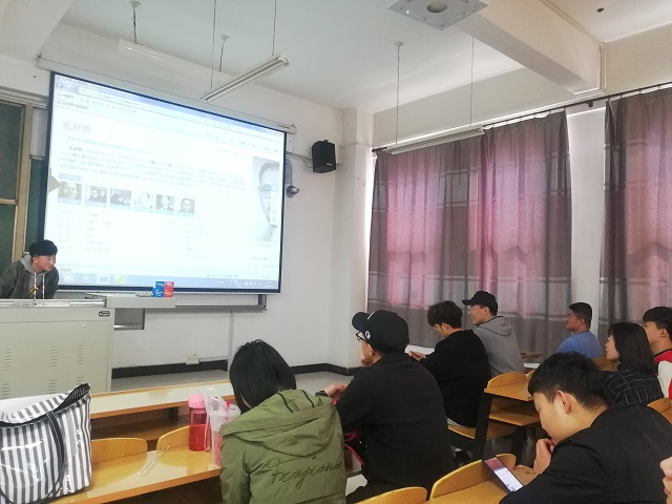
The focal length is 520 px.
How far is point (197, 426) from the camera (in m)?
1.748
